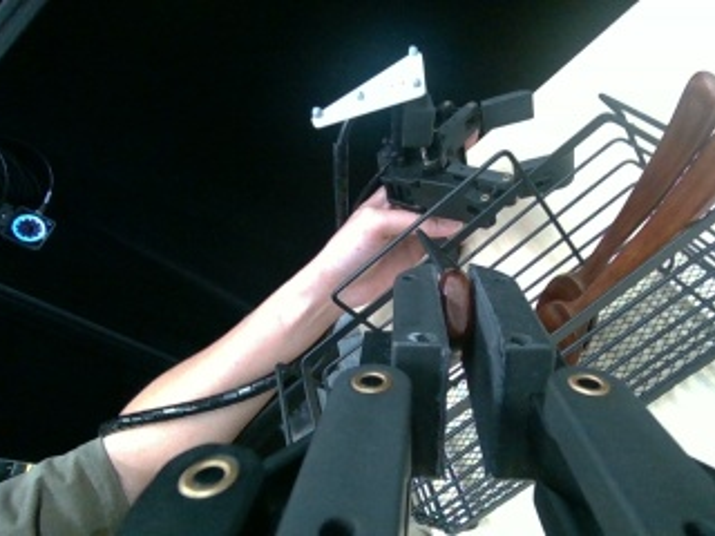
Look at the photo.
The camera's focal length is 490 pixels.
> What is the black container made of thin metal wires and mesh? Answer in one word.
Basket
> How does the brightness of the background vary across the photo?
The background is very dark at the upper left and very bright on the right.
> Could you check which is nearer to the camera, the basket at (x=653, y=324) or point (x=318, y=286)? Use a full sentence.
Looking at the basket at (x=653, y=324) and point (x=318, y=286), what sits nearer the lens is the basket at (x=653, y=324).
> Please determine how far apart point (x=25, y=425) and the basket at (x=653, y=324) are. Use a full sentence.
A straight line from point (x=25, y=425) to the basket at (x=653, y=324) would be 1.221 m long.
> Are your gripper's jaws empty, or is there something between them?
There is something brown between the jaws.
